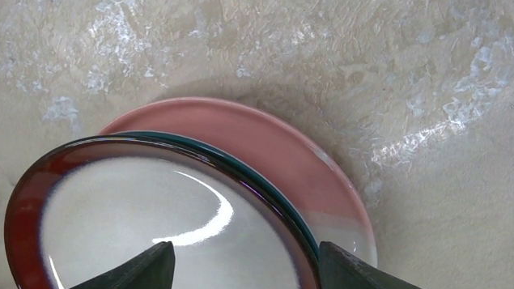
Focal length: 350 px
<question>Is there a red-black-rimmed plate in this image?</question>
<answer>yes</answer>
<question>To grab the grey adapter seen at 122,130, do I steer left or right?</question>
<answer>This photo doesn't show any grey adapter.</answer>
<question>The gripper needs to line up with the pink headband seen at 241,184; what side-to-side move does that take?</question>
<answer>There isn't a pink headband in this view.</answer>
